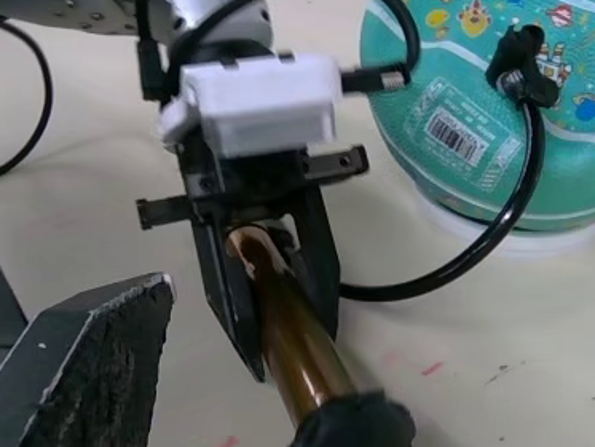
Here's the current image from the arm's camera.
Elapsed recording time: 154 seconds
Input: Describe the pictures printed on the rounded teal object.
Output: It is printed with small, colourful cartoon-style pictures.
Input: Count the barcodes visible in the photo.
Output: There is one barcode.
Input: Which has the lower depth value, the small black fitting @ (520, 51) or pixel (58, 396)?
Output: The nearer one is pixel (58, 396).
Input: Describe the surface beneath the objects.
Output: A pale, off-white surface with a few reddish marks
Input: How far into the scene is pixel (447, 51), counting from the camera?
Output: The depth is 30.8 cm.
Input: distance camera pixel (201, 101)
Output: Pixel (201, 101) sits about 20.7 cm away.
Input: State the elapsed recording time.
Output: 154 seconds
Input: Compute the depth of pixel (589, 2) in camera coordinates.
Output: It's roughly 28.6 cm from the lens.
